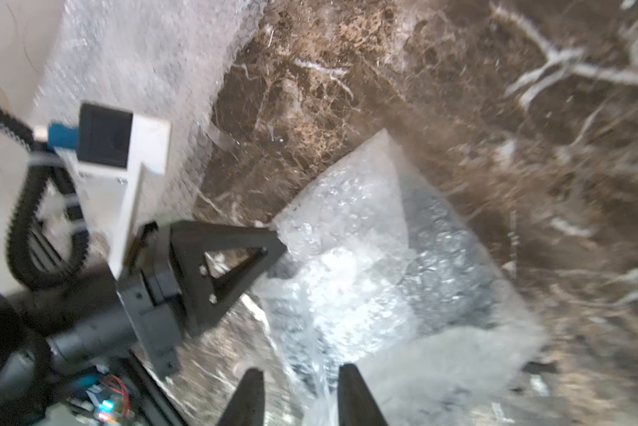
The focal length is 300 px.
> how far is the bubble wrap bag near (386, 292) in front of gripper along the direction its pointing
0.096 metres
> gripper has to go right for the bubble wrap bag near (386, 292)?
yes
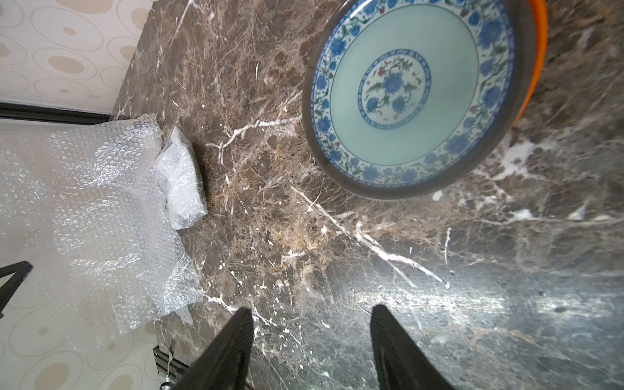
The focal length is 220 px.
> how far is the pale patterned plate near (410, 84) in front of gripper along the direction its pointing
0.113 metres
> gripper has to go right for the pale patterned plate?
yes
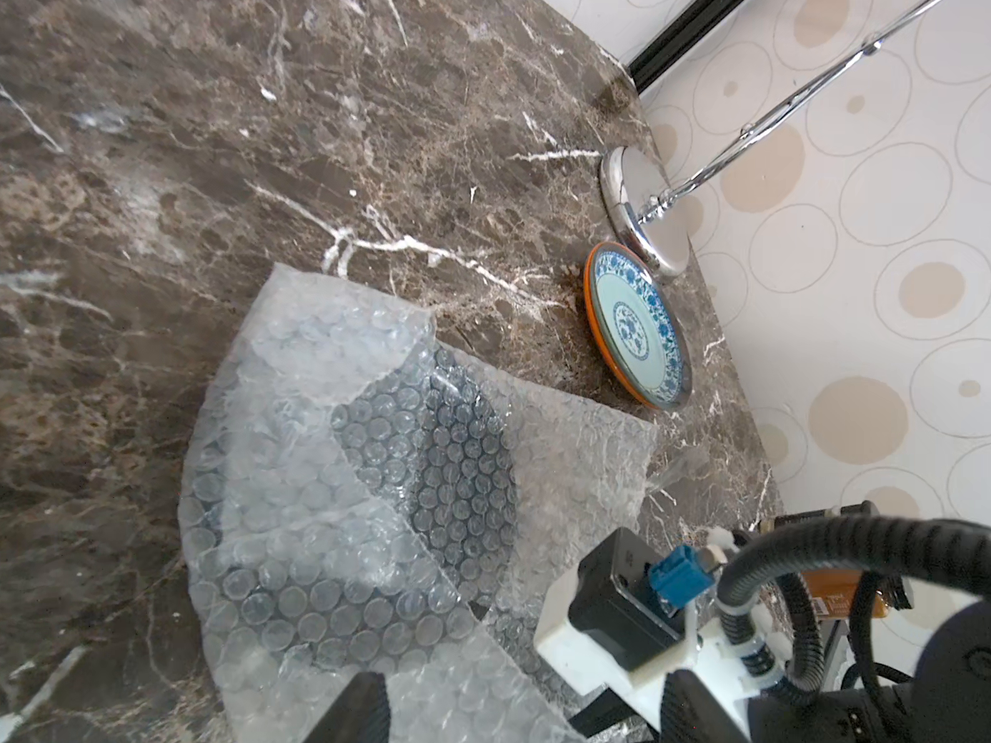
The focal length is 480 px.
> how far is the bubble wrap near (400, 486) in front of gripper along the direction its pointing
0.131 metres
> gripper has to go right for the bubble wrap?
no
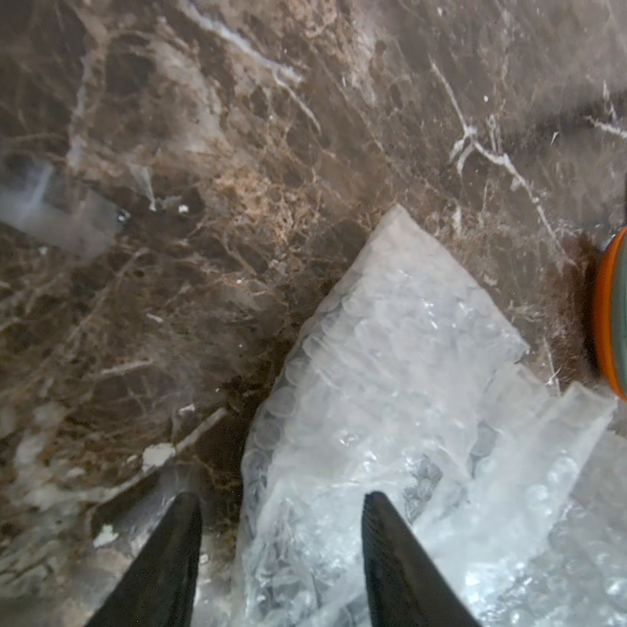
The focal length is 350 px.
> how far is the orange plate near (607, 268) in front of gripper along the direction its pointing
0.210 metres
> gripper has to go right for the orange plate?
yes
